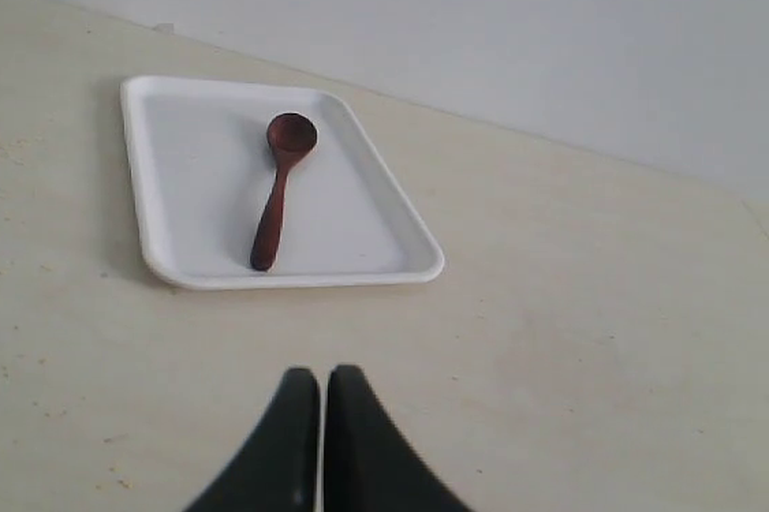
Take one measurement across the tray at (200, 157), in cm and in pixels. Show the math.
True span ≈ 19.4 cm
Opposite edges: (132, 184), (390, 177)
Span in pixels = √((390 - 132)² + (184 - 177)²) = 258 px
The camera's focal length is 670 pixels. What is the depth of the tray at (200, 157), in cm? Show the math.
Depth = focal length · true span / span in pixels = 670 · 19.4 / 258 = 50.4 cm
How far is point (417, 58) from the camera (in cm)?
64.1
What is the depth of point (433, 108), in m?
0.67
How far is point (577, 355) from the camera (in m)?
0.42
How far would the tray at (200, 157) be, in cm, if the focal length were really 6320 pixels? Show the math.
Depth = focal length · true span / span in pixels = 6320 · 19.4 / 258 = 475.2 cm
